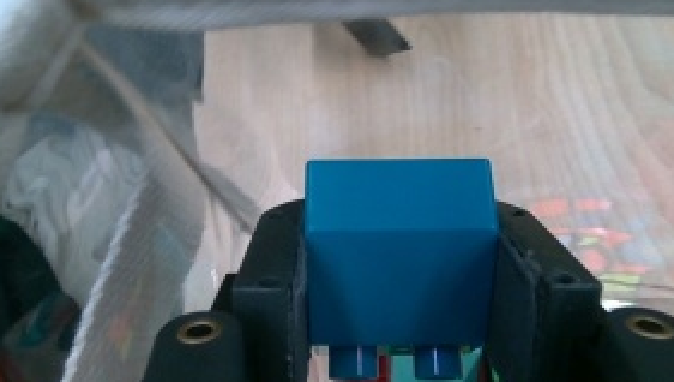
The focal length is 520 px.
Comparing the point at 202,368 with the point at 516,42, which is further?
the point at 516,42

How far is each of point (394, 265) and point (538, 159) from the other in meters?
0.20

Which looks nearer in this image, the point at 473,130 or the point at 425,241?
the point at 425,241

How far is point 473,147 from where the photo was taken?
27.0 cm

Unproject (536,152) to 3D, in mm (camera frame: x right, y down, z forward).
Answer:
(103, -20, 267)

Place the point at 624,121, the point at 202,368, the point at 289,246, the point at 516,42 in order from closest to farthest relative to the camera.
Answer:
the point at 202,368 < the point at 289,246 < the point at 624,121 < the point at 516,42

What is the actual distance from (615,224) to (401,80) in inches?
5.17

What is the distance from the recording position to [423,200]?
9.3 cm

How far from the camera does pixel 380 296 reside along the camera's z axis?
92 mm

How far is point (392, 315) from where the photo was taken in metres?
0.09

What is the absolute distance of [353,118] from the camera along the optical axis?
27.8 cm

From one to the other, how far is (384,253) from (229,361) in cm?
3.6

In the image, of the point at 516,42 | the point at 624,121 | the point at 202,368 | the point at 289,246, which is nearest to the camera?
the point at 202,368

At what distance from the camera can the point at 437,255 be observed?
90 millimetres

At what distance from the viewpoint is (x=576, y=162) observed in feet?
0.87

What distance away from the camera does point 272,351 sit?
7.3cm

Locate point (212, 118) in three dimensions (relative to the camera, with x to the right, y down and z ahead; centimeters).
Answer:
(-6.6, -3.8, 27.7)

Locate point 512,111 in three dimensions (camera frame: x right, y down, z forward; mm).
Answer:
(93, -42, 276)

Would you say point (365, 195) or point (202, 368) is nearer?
point (202, 368)

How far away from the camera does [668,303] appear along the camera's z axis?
0.776ft

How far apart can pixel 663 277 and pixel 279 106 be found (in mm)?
208

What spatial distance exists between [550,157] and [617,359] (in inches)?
8.57
